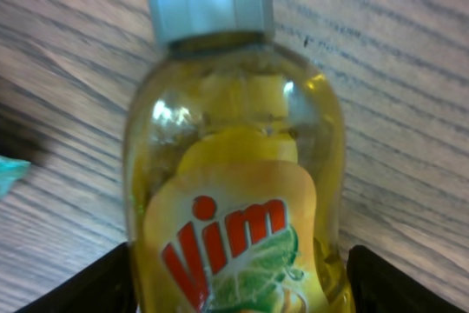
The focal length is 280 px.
The TCP, moving up or down in the tool frame to center on the bottle, needs to go 4.5 centimeters up.
Measured sideways from the fingers, the position of the bottle is 0.4 centimeters to the left.
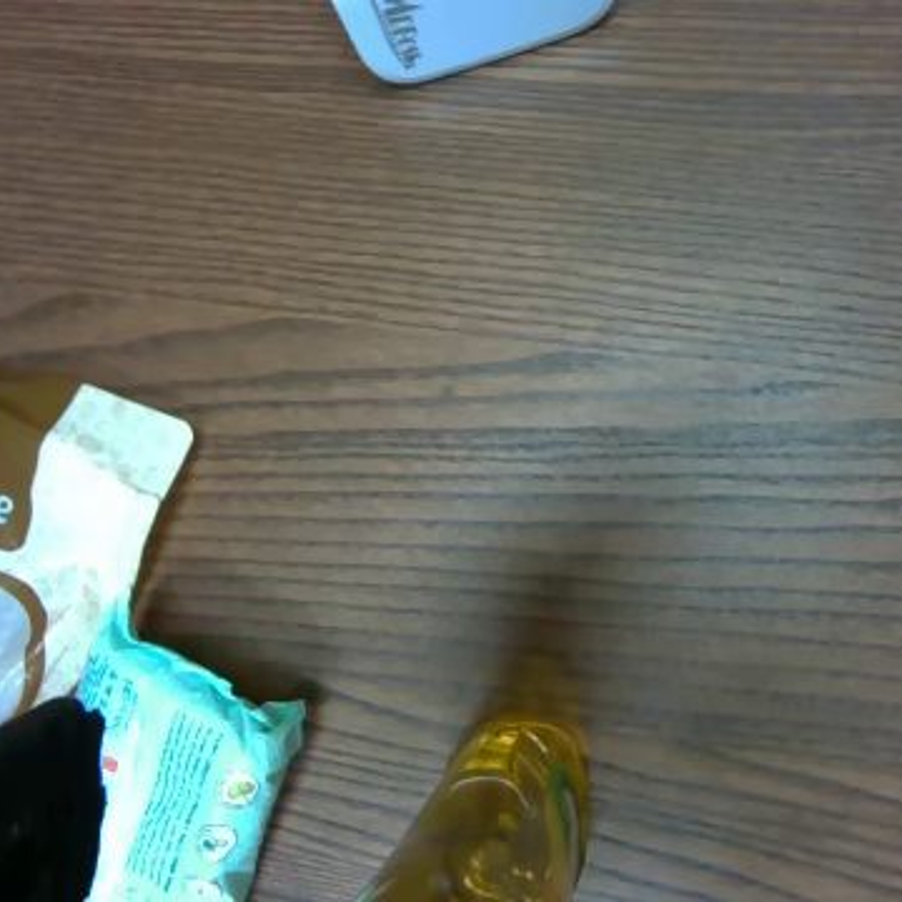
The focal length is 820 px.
The TCP, moving up or down in the tool frame to center on the bottle, needs to go 8.1 centimeters down.
Measured sideways from the fingers, the position of the teal packet is 10.0 centimeters to the left.
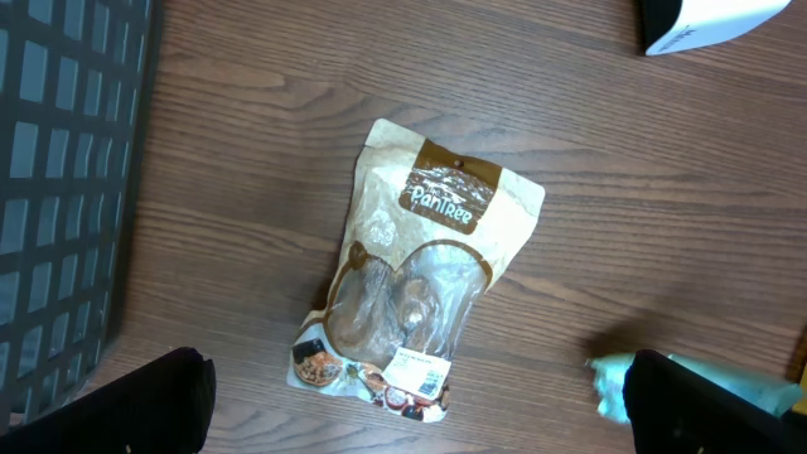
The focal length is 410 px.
The TCP, moving up or down in the tool frame to center on the barcode, needs to go 19.3 centimeters down.
Measured sideways from the fingers, the position of the brown snack pouch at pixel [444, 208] is 3.2 centimeters to the right.
